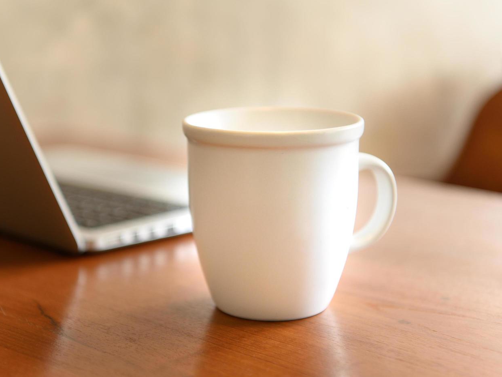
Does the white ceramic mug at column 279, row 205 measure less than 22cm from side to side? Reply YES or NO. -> YES.
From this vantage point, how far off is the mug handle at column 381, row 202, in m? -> 0.502m.
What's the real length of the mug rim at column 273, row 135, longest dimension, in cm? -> 8.7cm.
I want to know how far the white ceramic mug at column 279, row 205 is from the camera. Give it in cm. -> 45.0cm.
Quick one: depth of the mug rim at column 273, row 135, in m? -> 0.440m.
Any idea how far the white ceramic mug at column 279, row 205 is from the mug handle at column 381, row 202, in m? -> 0.080m.
